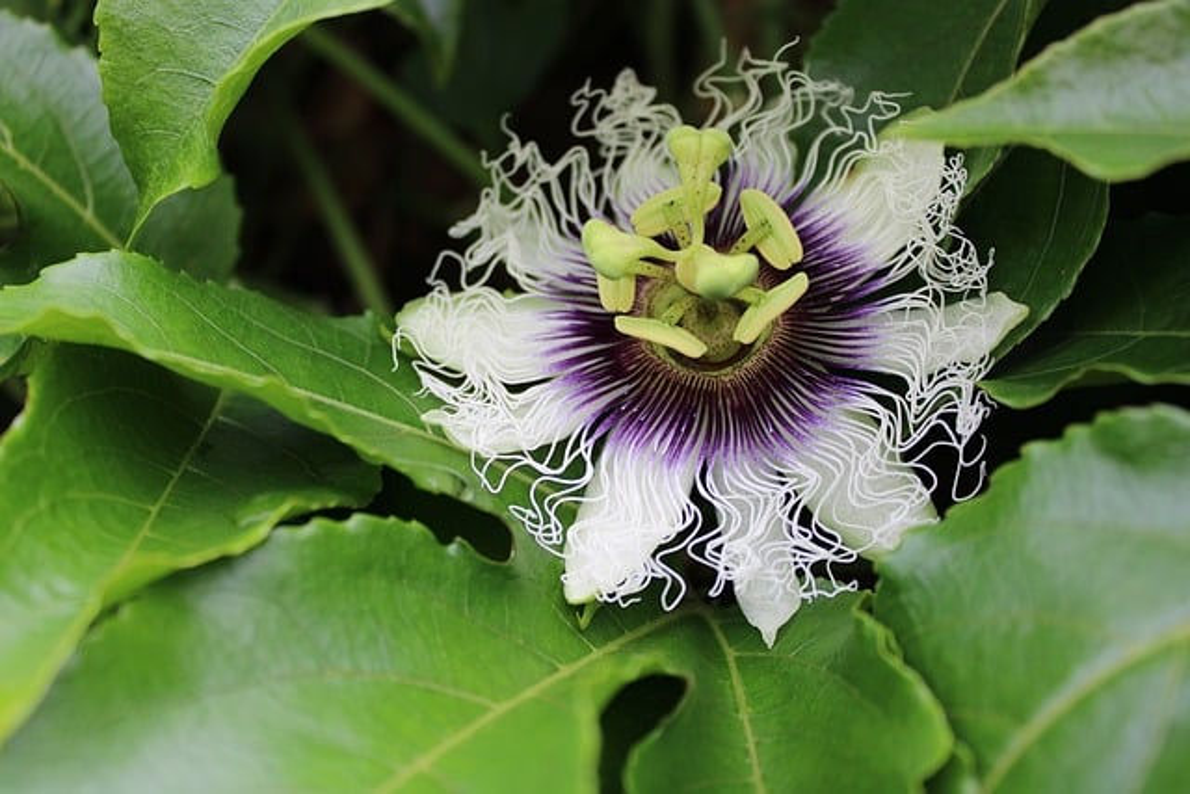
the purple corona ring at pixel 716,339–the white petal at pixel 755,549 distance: 3 centimetres
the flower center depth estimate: 23 centimetres
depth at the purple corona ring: 24 centimetres
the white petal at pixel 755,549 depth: 22 centimetres
